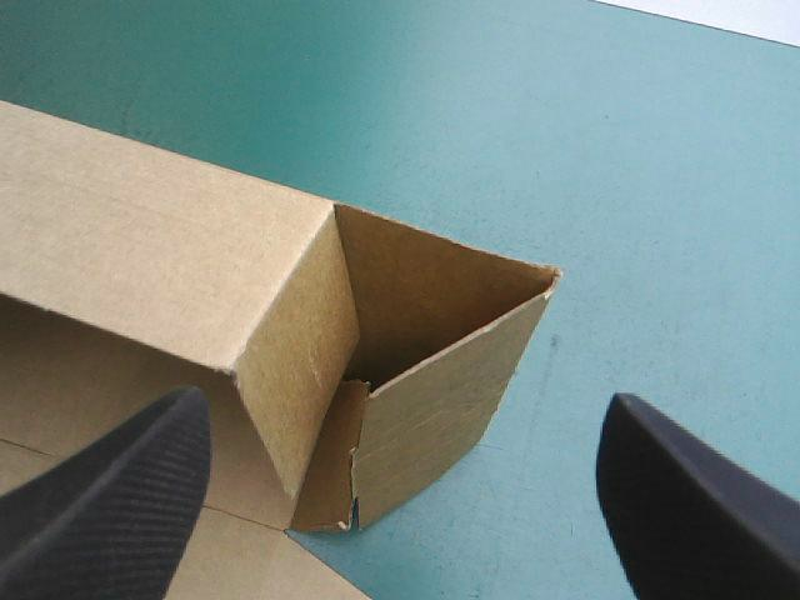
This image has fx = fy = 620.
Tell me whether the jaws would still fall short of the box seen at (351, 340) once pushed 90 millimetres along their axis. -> Yep.
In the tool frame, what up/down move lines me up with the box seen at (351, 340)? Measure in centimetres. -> Down by 9.3 centimetres.
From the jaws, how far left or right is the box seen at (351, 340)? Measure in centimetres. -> Left by 2.9 centimetres.
